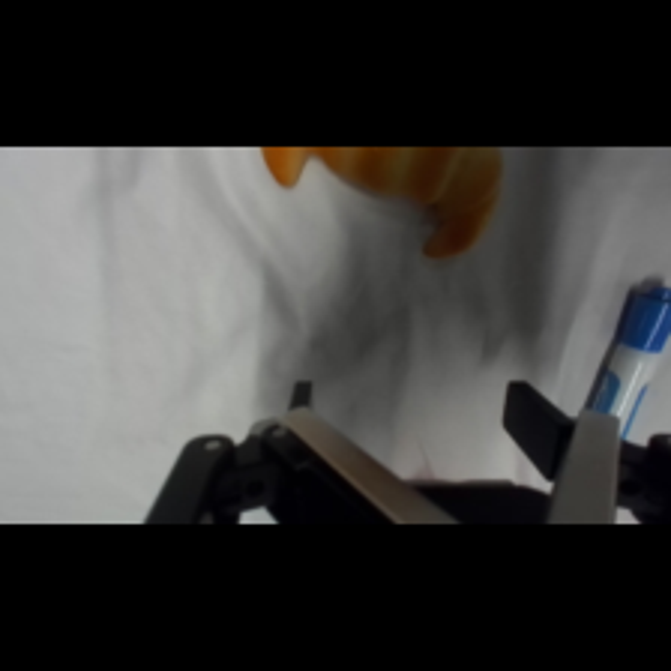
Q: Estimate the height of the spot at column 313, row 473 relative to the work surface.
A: Its height is 11 cm.
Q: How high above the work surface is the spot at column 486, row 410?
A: It's 0 cm up.
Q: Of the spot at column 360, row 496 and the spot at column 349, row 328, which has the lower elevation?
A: The spot at column 349, row 328 is lower.
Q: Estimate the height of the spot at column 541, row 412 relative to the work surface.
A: Its height is 7 cm.
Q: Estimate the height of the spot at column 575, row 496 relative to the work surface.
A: Its height is 12 cm.
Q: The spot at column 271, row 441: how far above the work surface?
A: It's 10 cm up.
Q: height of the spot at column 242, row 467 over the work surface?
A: Its height is 11 cm.
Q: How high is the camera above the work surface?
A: It's 19 cm up.
